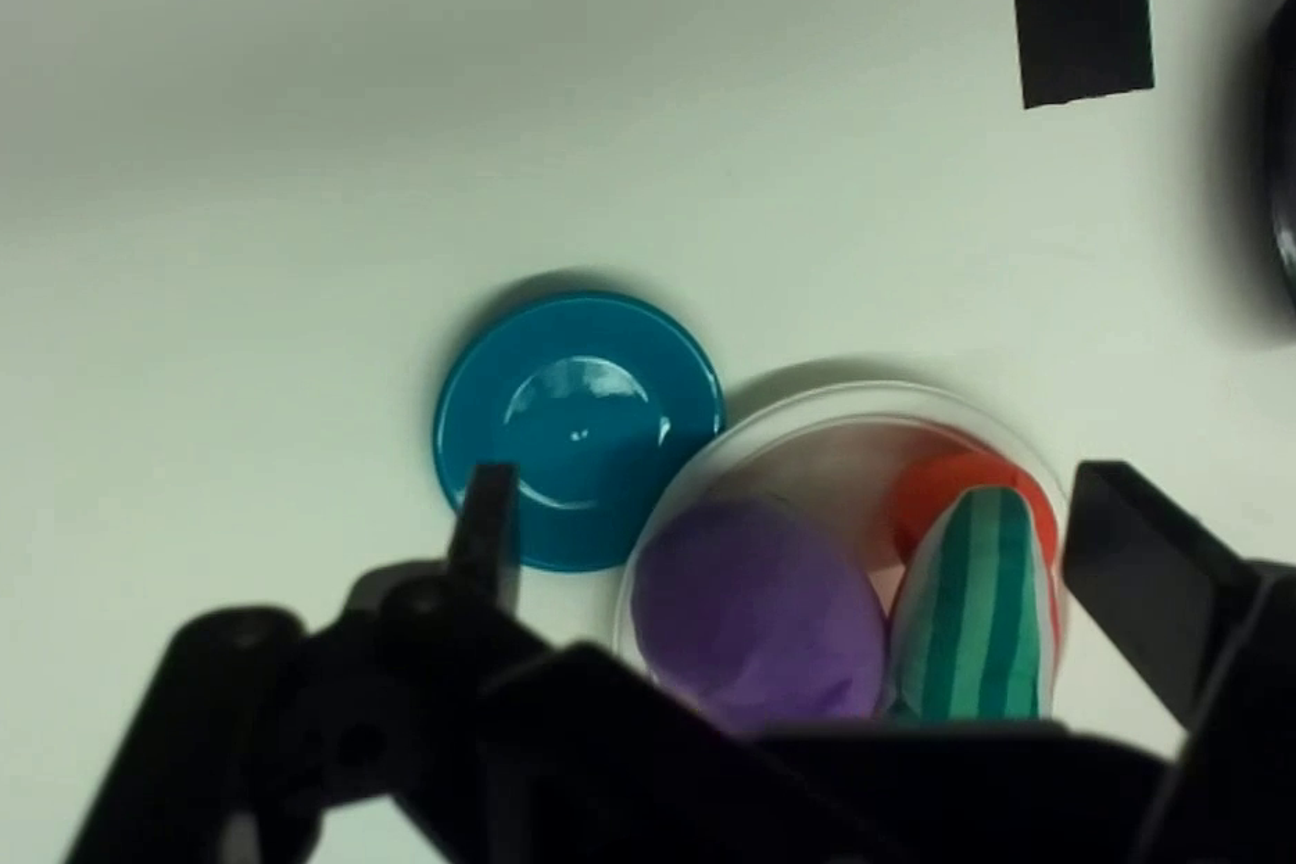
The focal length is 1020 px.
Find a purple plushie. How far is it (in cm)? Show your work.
Pixel: (752, 613)
Edge pixels: (633, 627), (877, 599)
Size in the image = √((877 − 633)² + (627 − 599)²) = 246 px
Actual size ≈ 7.6 cm
Distance from the camera = focal length × actual size / size in the image = 1020 × 7.6 / 246 = 31.5 cm
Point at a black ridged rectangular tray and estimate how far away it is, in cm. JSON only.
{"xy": [1293, 242], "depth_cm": 35.0}
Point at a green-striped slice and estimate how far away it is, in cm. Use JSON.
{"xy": [974, 599], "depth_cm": 29.2}
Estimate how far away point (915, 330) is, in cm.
36.8
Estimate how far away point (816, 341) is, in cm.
36.3
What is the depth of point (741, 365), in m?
0.36
